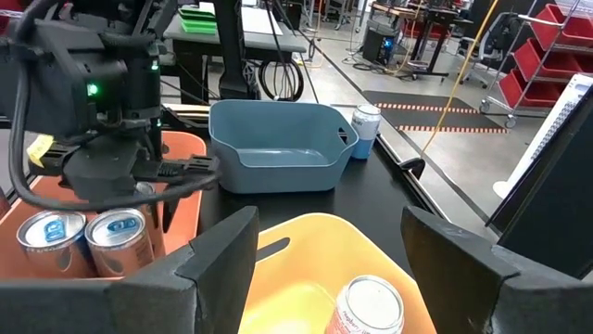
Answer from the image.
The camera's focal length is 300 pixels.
Can you tell whether the blue bin located at 283,152 is farther from the camera or closer to it than the silver can located at 116,233? Answer: Farther
Is the blue bin located at 283,152 wider than 7 in in width? Answer: Yes
From the camera's point of view, does the silver can located at 116,233 need to move closer or farther to get to the blue-labelled can located at 367,112? Answer: Farther
In the picture, is the blue-labelled can located at 367,112 further left or further right than the silver can located at 116,233? Answer: Right
Taking the blue bin located at 283,152 as the reference point, is the silver can located at 116,233 to the right or to the left in the picture? Answer: Left
